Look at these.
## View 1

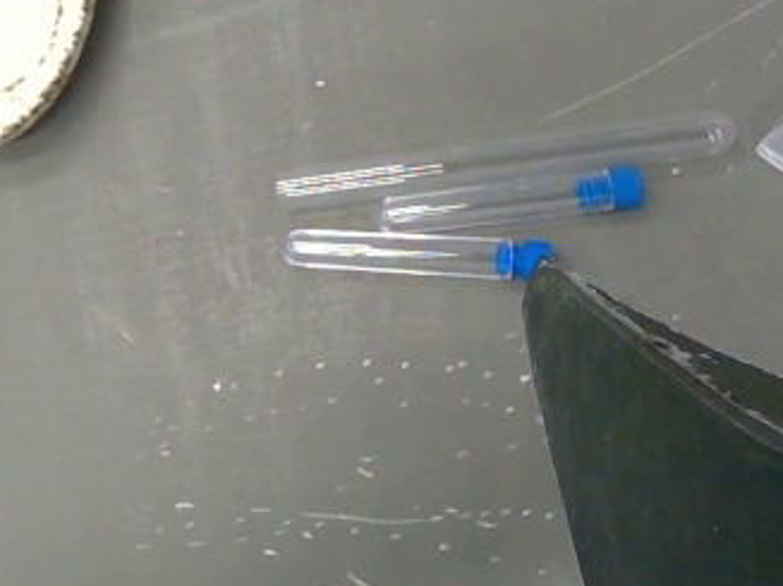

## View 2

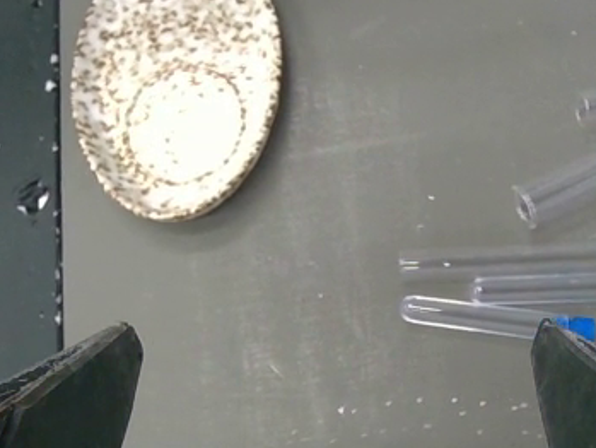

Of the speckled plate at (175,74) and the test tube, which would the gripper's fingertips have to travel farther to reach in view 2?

the speckled plate

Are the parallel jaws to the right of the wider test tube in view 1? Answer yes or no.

no

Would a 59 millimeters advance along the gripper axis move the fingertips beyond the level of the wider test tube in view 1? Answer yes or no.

no

